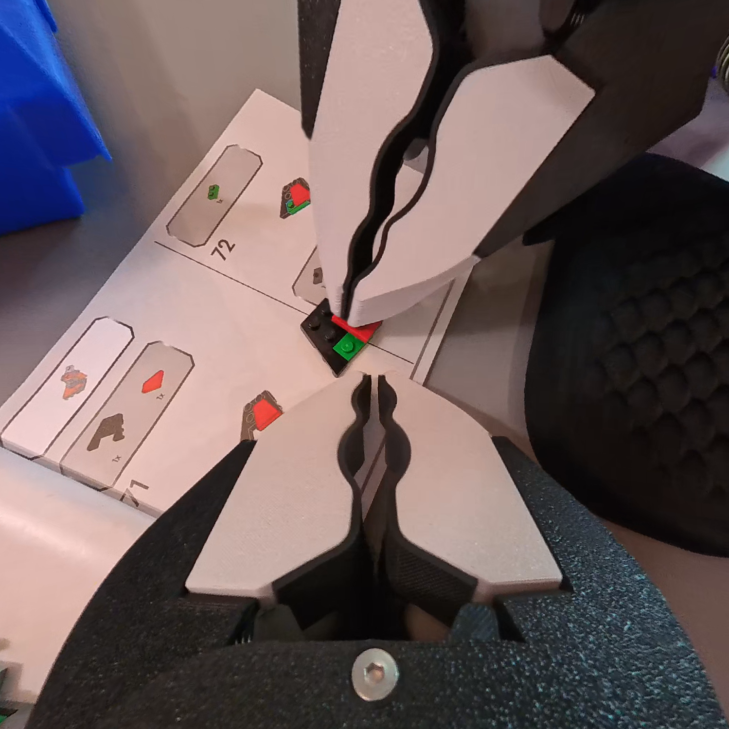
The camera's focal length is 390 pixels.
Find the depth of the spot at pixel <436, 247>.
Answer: Depth: 113 mm.
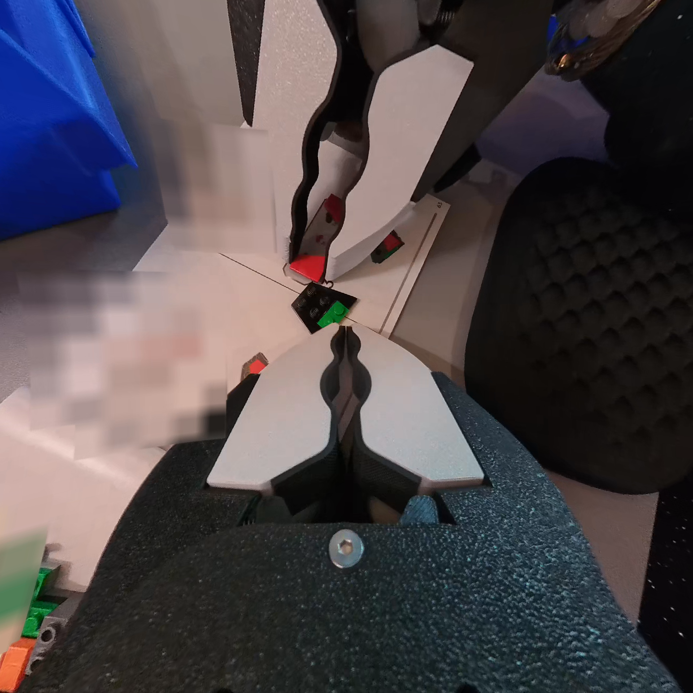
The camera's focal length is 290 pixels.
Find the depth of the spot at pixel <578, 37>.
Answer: Depth: 130 mm.
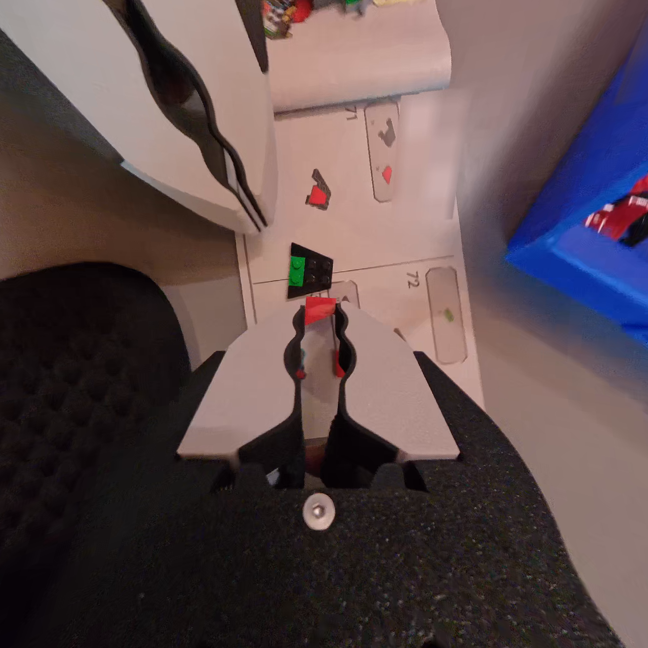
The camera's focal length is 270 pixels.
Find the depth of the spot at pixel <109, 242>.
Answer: Depth: 159 mm.
